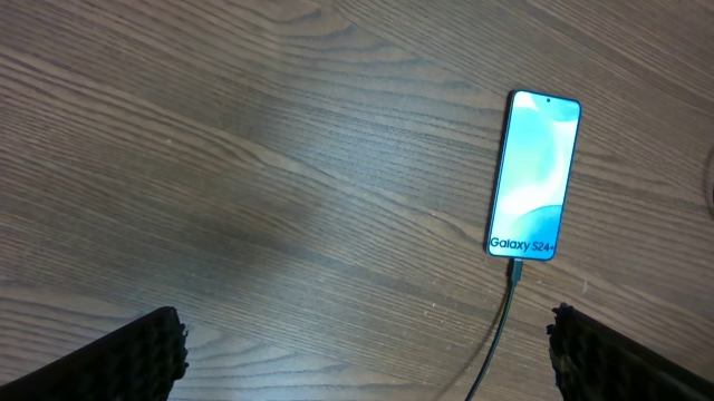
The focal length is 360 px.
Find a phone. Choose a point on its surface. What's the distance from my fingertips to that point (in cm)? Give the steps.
Where the fingertips would meet: at (354, 329), depth: about 9.5 cm
Phone: at (543, 115), depth: about 33.7 cm
Forward = object depth - fingertip depth = 33.7 - 9.5 = 24.2 cm
Right of the fingertips: about 17.5 cm
Down from the fingertips: about -11.4 cm
Total distance = sqrt(forward^2 + right^2 + down^2) = sqrt(24.2^2 + 17.5^2 + (-11.4)^2) = 32.0 cm
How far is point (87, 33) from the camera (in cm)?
26.5
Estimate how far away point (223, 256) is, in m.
0.302
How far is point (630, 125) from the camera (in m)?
0.369
